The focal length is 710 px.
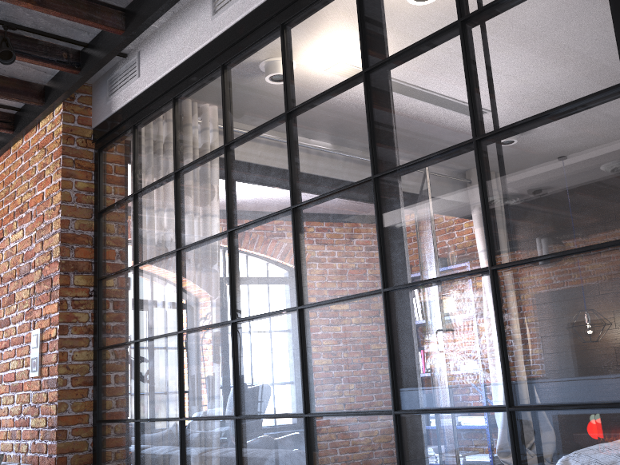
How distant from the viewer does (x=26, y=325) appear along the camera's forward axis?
4.14m

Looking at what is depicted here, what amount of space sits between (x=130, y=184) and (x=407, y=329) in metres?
2.08

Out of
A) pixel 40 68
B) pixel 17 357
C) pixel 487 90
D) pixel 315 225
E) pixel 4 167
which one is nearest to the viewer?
pixel 487 90

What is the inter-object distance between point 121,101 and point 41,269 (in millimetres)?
1059

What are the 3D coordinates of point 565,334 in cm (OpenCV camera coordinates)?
(64, 26, 176)

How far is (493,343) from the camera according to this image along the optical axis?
192 centimetres

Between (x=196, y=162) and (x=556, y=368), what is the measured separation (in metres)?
1.96

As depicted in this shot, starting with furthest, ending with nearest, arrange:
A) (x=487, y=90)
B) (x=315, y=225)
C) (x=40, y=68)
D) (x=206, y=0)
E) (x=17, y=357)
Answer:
(x=17, y=357) > (x=40, y=68) > (x=206, y=0) > (x=315, y=225) > (x=487, y=90)

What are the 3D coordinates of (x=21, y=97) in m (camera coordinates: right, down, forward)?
(-1.63, -0.77, 4.05)

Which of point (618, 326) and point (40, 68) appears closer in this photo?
point (618, 326)

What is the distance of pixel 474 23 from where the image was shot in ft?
6.79

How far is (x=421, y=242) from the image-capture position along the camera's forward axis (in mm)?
2153

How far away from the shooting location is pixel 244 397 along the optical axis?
9.14 feet

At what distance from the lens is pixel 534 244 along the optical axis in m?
1.85

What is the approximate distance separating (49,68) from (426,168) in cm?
264

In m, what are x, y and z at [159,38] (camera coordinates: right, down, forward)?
(-0.76, -0.97, 3.56)

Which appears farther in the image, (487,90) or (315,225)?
(315,225)

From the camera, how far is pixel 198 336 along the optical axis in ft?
10.1

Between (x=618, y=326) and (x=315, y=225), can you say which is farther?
(x=315, y=225)

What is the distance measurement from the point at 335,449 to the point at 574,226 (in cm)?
111

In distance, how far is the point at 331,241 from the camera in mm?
2474

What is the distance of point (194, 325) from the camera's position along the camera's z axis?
3.12 metres

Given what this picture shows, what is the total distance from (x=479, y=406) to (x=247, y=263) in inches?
47.8
